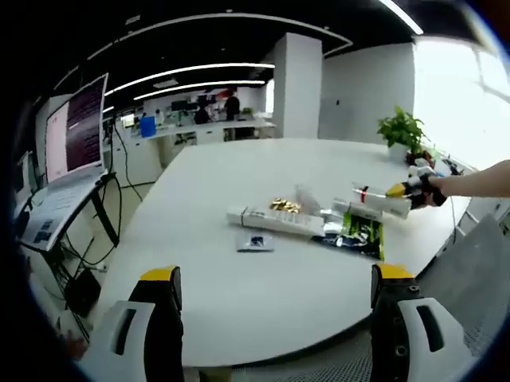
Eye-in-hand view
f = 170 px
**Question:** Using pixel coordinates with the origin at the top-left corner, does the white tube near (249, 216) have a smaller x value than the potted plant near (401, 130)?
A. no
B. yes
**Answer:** B. yes

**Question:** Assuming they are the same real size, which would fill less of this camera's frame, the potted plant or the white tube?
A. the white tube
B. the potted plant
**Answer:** B. the potted plant

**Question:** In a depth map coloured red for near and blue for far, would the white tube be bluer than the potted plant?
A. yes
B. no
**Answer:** B. no

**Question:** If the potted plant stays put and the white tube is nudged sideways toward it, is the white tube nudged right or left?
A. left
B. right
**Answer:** B. right

